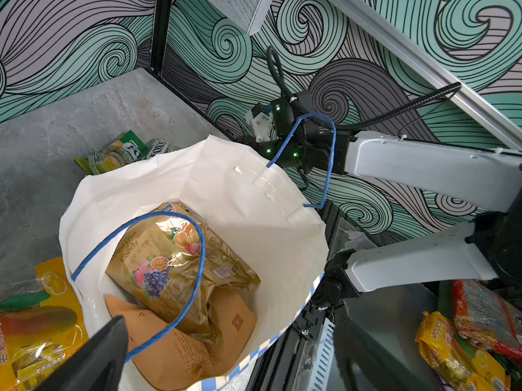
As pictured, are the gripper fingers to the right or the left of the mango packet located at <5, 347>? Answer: right
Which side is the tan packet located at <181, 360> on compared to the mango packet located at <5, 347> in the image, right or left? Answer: right
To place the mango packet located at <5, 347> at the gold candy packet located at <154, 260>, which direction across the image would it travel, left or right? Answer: right
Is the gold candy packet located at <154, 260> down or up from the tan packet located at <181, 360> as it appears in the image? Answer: up
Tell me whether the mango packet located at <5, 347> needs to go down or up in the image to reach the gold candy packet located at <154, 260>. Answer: up
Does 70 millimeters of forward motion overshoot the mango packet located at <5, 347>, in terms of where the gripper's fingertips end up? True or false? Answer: false
